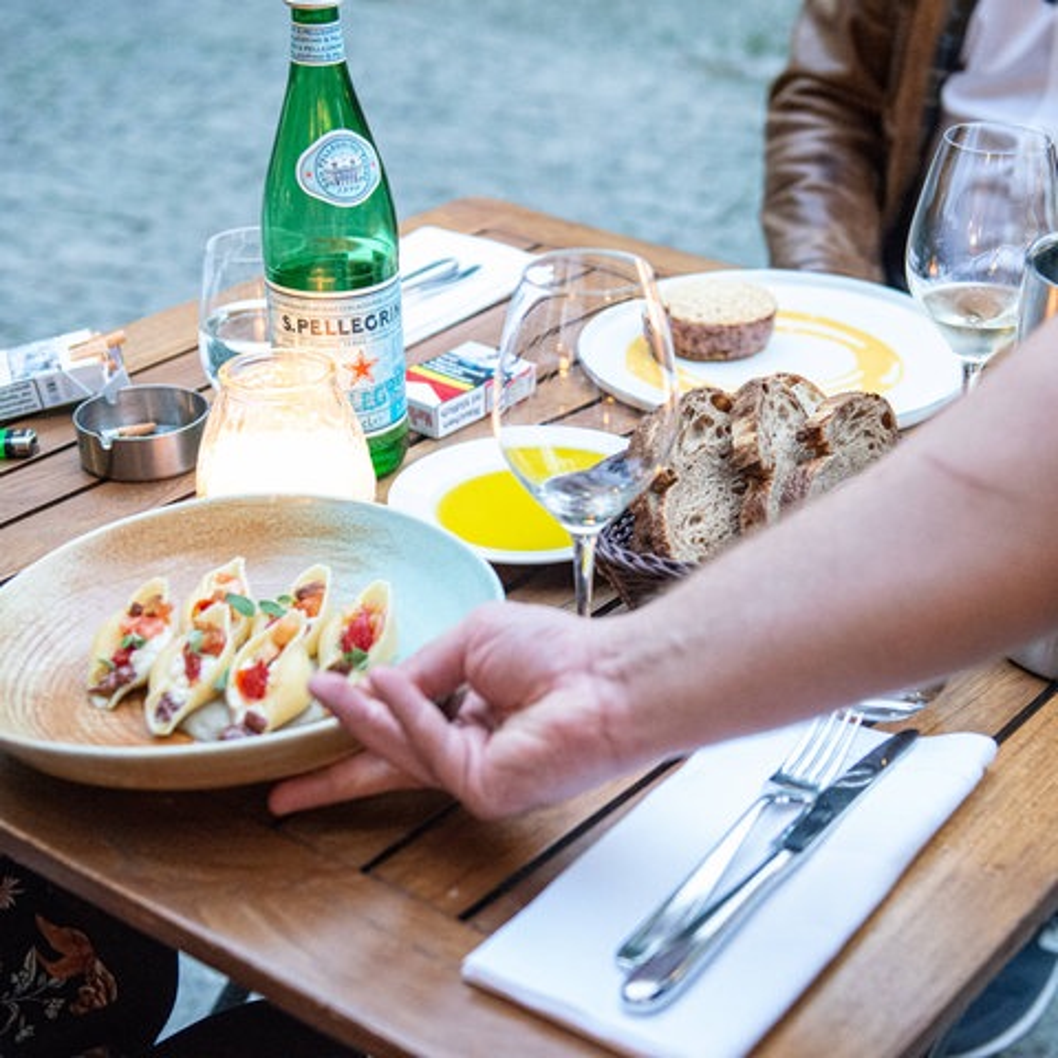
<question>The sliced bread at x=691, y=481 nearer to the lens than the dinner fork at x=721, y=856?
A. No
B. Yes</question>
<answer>A</answer>
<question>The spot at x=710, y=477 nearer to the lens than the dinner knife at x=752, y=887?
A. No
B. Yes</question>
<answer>A</answer>
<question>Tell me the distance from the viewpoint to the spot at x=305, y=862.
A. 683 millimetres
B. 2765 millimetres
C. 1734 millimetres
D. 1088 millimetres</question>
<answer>D</answer>
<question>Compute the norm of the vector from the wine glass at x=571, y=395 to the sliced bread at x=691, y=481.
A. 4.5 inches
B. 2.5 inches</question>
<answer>A</answer>
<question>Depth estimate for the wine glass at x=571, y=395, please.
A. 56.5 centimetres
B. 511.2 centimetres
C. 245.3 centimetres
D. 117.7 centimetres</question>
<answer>D</answer>
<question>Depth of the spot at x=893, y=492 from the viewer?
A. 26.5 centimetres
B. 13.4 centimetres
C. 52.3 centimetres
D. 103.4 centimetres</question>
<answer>D</answer>
